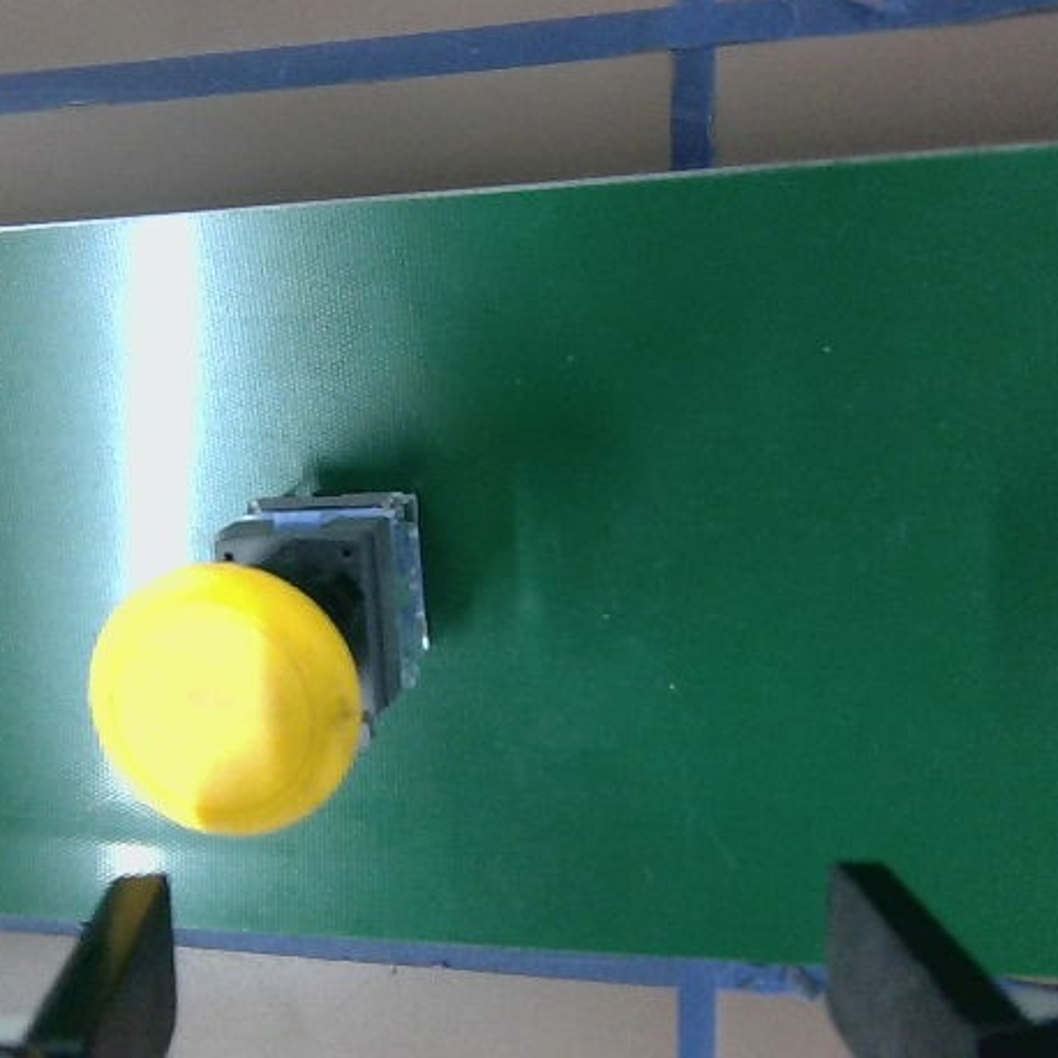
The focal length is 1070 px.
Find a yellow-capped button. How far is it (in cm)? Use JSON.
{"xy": [227, 705], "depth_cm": 15.1}
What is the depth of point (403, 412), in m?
0.207
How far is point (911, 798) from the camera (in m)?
0.197
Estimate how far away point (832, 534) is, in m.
0.194
